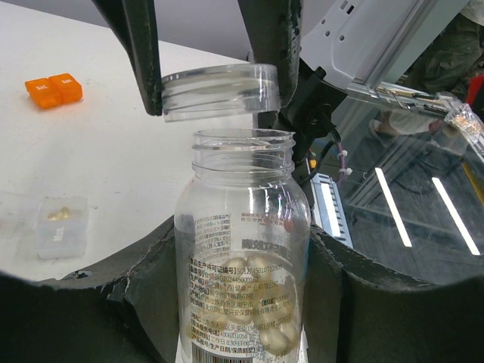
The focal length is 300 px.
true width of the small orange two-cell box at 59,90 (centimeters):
4
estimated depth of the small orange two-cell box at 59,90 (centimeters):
39
